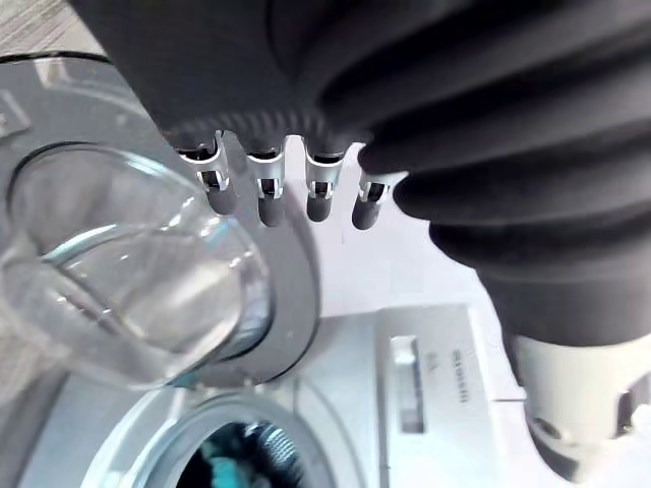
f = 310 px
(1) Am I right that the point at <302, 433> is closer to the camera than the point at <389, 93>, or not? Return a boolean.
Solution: false
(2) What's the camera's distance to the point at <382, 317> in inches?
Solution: 16.7 inches
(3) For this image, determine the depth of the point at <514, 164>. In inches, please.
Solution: 2.7 inches
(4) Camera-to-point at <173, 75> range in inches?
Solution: 2.8 inches
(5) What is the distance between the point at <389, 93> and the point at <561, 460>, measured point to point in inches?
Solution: 7.8 inches
